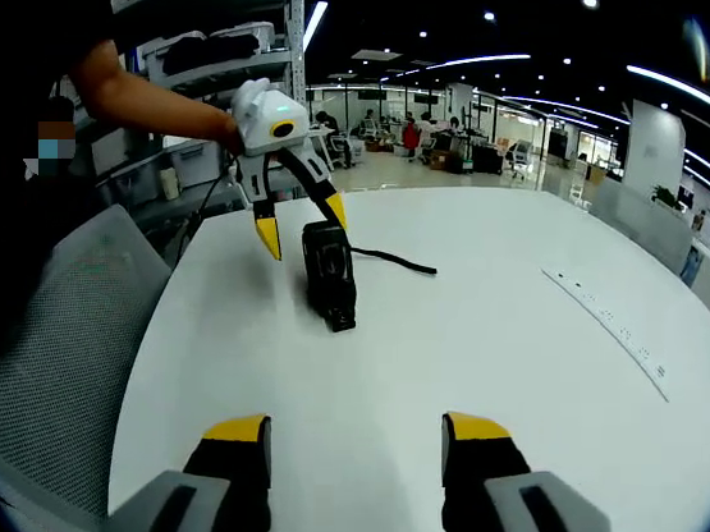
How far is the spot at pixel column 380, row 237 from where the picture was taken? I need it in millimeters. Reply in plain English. The camera is separated from the spot at pixel column 380, row 237 by 455 mm.
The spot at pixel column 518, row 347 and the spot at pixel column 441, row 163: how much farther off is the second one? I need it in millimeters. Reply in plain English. The extra depth of the spot at pixel column 441, row 163 over the spot at pixel column 518, row 347 is 4119 mm.
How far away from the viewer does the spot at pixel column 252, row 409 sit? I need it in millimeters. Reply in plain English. In camera coordinates, the spot at pixel column 252, row 409 has a depth of 191 mm.
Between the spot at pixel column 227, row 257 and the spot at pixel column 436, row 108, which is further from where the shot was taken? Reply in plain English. Depth comparison of the spot at pixel column 436, row 108 and the spot at pixel column 227, row 257: the farther is the spot at pixel column 436, row 108.
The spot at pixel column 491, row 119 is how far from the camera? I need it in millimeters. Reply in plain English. Along the camera's viewing axis, the spot at pixel column 491, row 119 is 4708 mm out.
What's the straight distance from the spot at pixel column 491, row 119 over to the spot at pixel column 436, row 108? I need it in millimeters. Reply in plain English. Measured in 3D, the distance from the spot at pixel column 491, row 119 to the spot at pixel column 436, row 108 is 1275 mm.
